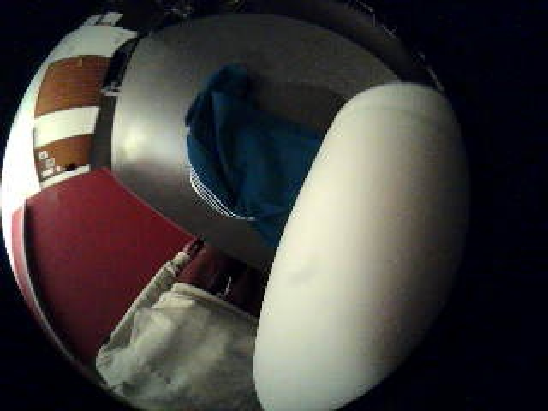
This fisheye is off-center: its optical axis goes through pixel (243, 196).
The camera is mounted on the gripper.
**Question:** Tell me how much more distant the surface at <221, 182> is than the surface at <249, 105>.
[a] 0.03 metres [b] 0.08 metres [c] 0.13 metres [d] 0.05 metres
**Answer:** [d]

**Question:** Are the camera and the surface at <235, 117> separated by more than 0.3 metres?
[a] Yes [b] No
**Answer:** [b]

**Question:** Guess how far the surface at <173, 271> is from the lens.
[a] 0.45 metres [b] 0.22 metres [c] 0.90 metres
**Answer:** [a]

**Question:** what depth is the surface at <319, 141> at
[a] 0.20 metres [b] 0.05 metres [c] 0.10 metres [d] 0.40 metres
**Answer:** [a]

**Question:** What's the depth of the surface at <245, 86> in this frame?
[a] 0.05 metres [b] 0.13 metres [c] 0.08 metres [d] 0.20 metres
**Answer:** [d]

